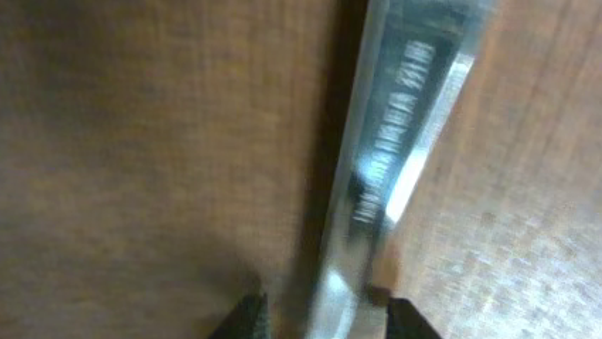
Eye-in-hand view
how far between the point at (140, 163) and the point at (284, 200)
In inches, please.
1.0 inches
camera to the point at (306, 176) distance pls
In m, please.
0.081 metres
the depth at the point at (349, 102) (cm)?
7.2 centimetres
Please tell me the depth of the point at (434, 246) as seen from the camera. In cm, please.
9.0 centimetres
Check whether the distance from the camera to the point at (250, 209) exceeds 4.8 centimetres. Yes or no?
Yes
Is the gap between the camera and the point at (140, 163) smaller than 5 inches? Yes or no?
Yes
